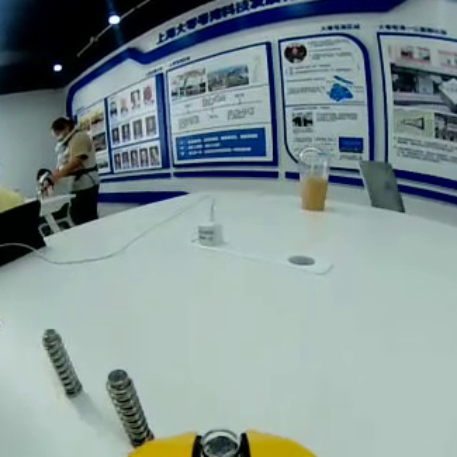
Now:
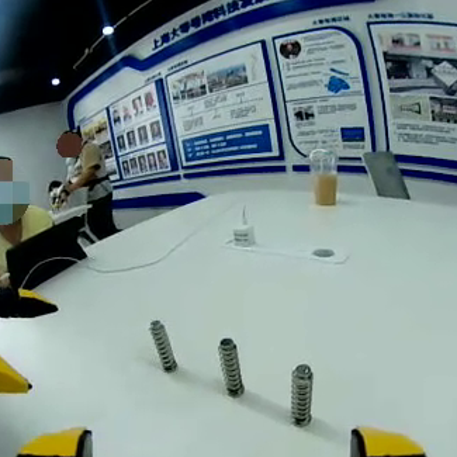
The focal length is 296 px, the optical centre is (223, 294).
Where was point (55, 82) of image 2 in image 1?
[57, 68]
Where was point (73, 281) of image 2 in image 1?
[24, 272]
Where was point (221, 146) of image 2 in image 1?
[214, 147]
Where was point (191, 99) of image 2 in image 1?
[190, 96]
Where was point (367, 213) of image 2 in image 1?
[356, 222]
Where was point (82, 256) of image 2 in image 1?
[40, 245]
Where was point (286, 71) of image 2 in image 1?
[288, 74]
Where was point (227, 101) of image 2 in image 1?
[225, 101]
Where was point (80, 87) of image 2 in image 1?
[82, 76]
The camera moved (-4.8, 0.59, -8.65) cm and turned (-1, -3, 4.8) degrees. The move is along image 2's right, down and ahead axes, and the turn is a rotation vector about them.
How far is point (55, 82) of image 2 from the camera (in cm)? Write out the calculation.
Match in image 1: (57, 68)
Lens distortion: too large to triangulate
Depth ≈ 286.7 cm
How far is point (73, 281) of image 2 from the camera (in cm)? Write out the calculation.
Match in image 1: (24, 272)
Lens distortion: too large to triangulate
Depth ≈ 59.7 cm
